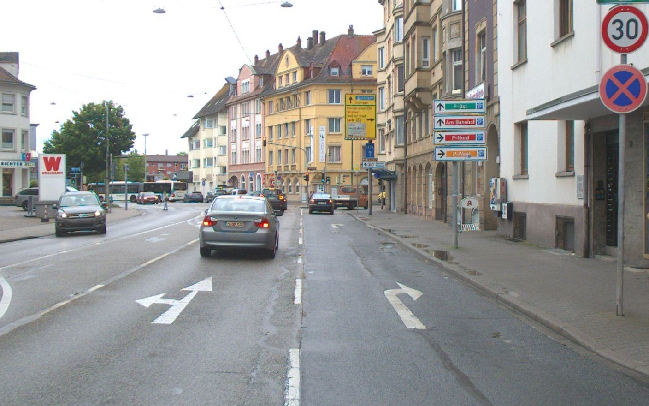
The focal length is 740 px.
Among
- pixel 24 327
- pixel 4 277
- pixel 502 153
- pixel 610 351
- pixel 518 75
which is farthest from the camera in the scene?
pixel 502 153

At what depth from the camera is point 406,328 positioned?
8753mm

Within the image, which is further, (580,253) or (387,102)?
(387,102)

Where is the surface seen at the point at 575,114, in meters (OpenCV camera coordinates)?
(5.63, -1.88, 16.32)

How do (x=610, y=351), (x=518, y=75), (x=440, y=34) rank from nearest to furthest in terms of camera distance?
(x=610, y=351)
(x=518, y=75)
(x=440, y=34)

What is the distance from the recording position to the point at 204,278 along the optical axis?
42.9ft

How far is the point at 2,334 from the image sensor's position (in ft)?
26.3

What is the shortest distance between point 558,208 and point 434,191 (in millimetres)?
18957

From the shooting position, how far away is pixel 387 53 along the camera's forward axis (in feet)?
192

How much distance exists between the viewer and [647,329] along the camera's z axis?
8339mm

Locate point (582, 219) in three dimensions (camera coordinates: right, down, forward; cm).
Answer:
(611, 37, 1731)

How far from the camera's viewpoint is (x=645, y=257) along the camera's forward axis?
14002mm

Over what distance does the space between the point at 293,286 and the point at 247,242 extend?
4.25 metres

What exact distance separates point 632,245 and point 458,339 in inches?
316

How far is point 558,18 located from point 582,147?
3824 mm

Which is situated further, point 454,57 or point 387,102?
point 387,102

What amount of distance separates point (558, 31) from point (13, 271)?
14.0m

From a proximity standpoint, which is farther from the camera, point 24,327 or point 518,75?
point 518,75

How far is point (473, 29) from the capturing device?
28629 mm

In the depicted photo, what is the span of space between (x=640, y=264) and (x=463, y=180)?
16.5m

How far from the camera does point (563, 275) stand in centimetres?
1316

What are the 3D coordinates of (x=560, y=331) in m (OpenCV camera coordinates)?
(2.85, 1.47, 8.84)

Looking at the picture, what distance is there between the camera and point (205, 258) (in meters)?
16.8
